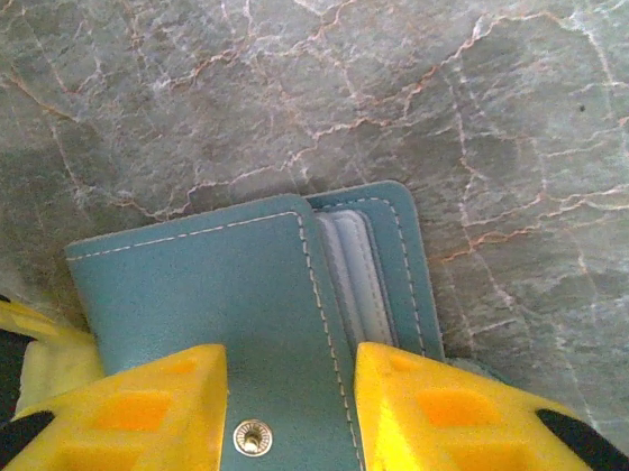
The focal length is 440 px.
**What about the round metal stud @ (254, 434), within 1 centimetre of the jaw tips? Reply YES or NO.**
NO.

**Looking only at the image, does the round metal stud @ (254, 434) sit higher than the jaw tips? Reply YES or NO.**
NO.

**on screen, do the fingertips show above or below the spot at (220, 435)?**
Above.

